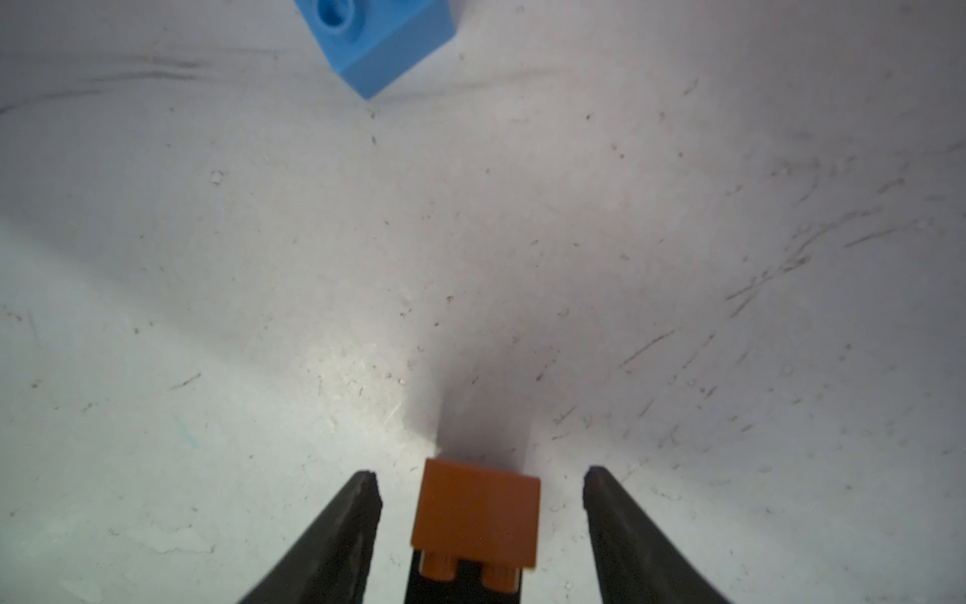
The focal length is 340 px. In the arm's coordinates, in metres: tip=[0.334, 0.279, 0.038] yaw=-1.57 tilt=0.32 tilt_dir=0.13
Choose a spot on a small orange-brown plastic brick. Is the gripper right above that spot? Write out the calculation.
Small orange-brown plastic brick: at (476, 512)
Spot straight below the gripper: (479, 488)
Gap right in the picture ≈ -0.001 m
Gap up in the picture ≈ -0.002 m
Picture right, in the arm's axes = (cos(yaw), sin(yaw)) = (cos(-1.57), sin(-1.57)) = (0.001, -1.000)
Picture up, in the arm's axes = (-sin(yaw), cos(yaw)) = (1.000, 0.001)
Move = gap right × picture right + gap up × picture up = -0.001 × (0.001, -1.000) + (-0.002) × (1.000, 0.001) = (-0.002, 0.001) m
Target = tip + move = (0.334, 0.279) + (-0.002, 0.001) = (0.332, 0.280) m
Distance to move = √((-0.002)² + 0.001²) = 0.002 m
Lined up (within 0.02 m)? 0.002 < 0.02, so yes
